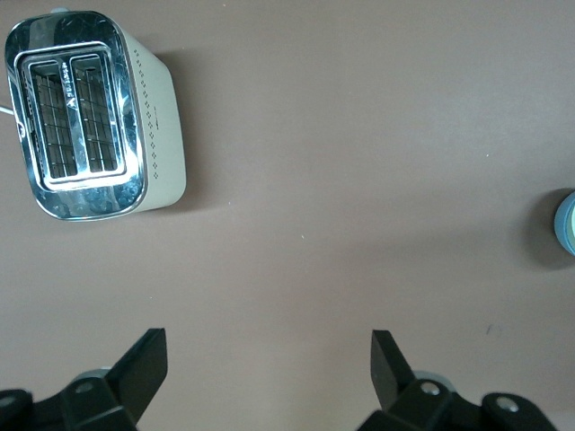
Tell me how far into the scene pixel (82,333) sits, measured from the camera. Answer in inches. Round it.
25 in
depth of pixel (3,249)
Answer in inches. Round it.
25 in
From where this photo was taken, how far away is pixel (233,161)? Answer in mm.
596 mm
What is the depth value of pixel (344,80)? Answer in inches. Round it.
23 in
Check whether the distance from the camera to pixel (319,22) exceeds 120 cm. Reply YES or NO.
NO
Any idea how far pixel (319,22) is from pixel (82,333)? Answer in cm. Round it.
69 cm
